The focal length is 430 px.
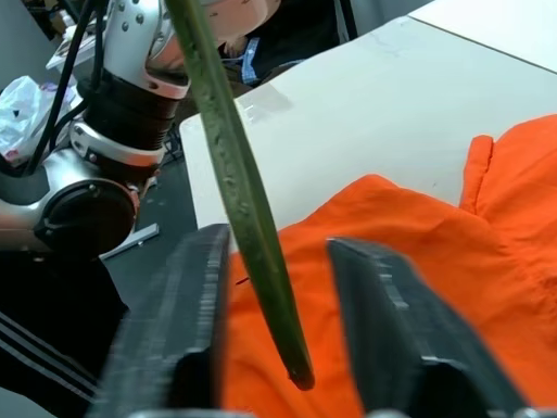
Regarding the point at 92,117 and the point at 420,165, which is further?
the point at 420,165

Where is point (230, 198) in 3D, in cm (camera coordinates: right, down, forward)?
(-0.9, -0.2, 8.0)

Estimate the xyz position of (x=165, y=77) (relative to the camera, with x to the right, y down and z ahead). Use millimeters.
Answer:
(-70, -82, 263)

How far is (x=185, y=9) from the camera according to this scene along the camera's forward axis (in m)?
0.08

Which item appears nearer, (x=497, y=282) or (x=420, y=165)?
(x=497, y=282)

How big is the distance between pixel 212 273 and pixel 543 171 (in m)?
0.31

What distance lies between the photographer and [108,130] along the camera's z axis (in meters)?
0.28

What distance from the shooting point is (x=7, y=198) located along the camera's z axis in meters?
0.28

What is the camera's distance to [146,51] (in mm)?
249

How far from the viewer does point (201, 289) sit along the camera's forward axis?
6.8 centimetres

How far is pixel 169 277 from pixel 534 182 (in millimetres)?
307

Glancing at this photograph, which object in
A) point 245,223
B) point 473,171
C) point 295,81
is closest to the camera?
point 245,223

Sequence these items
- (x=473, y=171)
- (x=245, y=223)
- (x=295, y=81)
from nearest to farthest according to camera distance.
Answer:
(x=245, y=223), (x=473, y=171), (x=295, y=81)

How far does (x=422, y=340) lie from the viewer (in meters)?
0.06

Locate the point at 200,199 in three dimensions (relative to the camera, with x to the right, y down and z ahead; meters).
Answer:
(-0.093, -0.012, 0.507)

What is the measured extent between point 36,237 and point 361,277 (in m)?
0.28

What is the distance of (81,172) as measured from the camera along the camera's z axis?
288 millimetres

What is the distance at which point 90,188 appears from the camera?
0.28 m

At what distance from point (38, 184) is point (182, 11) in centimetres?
25.6

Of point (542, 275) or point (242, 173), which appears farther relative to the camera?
point (542, 275)

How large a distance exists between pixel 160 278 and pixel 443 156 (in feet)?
1.28

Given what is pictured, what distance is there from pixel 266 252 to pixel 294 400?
0.691 ft

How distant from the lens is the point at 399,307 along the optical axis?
6.9cm
